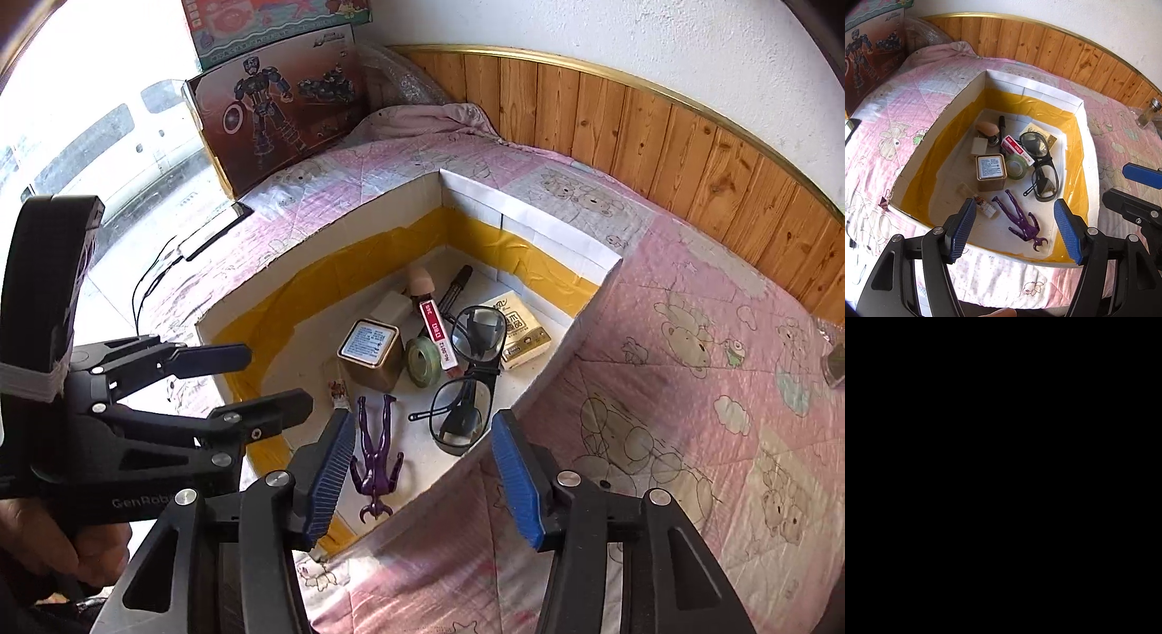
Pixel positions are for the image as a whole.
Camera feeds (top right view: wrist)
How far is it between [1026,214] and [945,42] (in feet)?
2.459

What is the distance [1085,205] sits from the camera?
17.4cm

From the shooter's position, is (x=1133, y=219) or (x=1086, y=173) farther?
(x=1086, y=173)

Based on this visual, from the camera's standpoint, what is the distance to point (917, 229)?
0.678ft

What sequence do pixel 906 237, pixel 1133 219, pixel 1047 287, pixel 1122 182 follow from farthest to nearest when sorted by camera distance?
pixel 1122 182 > pixel 906 237 > pixel 1047 287 > pixel 1133 219

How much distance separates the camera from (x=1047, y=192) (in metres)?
0.269

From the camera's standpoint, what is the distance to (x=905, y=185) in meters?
0.149

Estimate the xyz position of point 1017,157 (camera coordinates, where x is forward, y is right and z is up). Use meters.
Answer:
(0.262, 0.024, 0.002)

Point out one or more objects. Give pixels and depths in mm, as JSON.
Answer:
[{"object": "box", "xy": [1079, 107], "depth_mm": 281}]

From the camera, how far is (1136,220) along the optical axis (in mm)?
71

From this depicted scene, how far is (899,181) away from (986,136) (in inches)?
8.09

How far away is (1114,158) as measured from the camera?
358 mm

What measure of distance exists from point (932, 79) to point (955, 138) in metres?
0.363

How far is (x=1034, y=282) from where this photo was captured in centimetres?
17.9

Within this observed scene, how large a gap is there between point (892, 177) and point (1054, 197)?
335 mm

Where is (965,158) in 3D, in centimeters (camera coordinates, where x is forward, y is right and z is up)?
(29.5, -7.6, -0.1)

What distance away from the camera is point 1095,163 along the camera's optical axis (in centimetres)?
18.2

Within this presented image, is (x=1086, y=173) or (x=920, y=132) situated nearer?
(x=1086, y=173)
